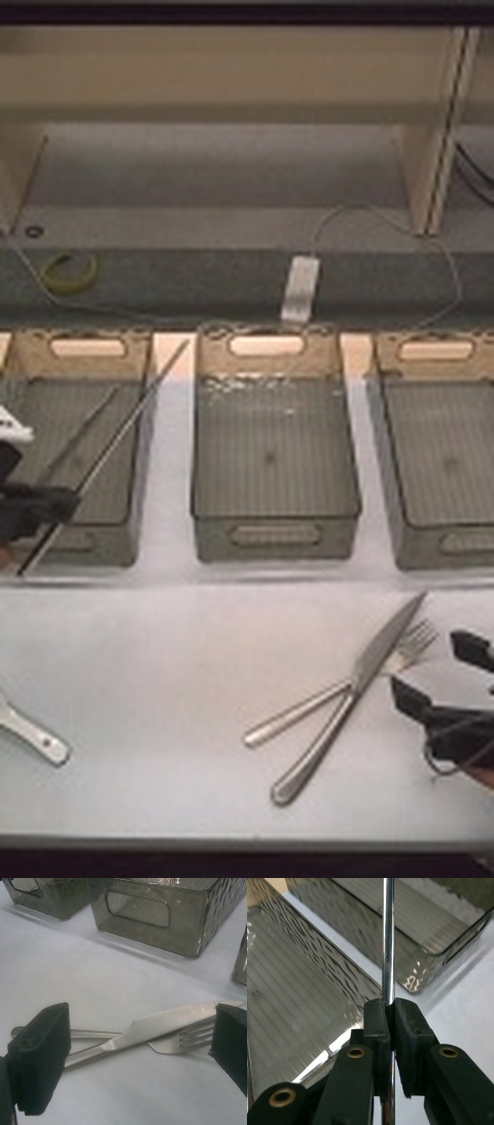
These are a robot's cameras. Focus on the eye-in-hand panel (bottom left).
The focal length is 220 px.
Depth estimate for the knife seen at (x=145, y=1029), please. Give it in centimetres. about 19.7 cm
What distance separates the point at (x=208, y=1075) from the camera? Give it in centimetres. about 17.0 cm
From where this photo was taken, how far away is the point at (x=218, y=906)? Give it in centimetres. about 23.5 cm
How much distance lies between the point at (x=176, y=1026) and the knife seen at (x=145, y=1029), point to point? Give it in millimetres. about 27 mm
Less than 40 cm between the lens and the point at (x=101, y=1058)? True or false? true
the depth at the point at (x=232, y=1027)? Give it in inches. about 3.4 in
